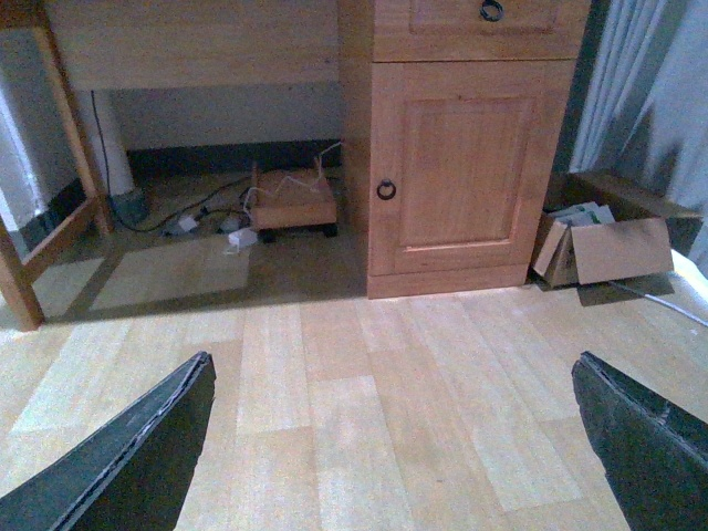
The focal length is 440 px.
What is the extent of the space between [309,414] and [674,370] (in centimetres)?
71.2

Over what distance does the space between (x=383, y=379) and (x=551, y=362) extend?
34.1 cm

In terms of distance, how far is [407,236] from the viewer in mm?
1005

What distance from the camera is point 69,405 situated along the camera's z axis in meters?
0.798

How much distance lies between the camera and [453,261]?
1052mm

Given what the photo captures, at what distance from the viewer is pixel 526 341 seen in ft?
3.050

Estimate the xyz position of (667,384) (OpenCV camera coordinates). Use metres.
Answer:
(0.591, 0.215, 0.823)

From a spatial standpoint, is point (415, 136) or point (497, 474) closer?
point (497, 474)

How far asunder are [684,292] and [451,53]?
2.613ft

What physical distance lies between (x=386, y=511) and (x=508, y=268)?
0.670m

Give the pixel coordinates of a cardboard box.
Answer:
(603, 248)

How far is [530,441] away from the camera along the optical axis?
723 mm

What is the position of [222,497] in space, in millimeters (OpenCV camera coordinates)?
(-194, 335, 647)

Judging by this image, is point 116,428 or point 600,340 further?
point 600,340

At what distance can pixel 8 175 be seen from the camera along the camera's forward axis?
1.129 metres

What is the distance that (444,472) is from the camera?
67.8 centimetres

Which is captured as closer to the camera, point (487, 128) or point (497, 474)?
point (497, 474)

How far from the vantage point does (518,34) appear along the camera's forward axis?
82.6 centimetres
